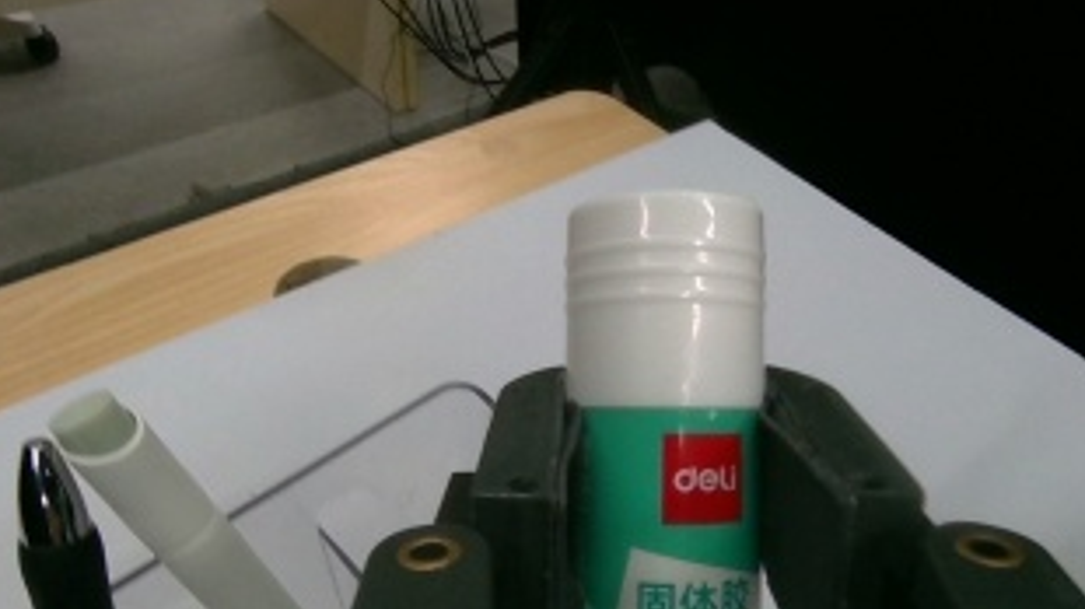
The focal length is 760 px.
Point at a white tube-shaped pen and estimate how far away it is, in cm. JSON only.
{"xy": [169, 516], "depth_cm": 13.1}
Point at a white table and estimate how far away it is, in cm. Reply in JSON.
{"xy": [1069, 404], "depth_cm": 33.8}
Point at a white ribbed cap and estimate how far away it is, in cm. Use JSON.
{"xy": [666, 306], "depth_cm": 8.5}
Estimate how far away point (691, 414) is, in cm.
8.3
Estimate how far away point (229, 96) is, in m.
1.548
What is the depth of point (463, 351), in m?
0.321
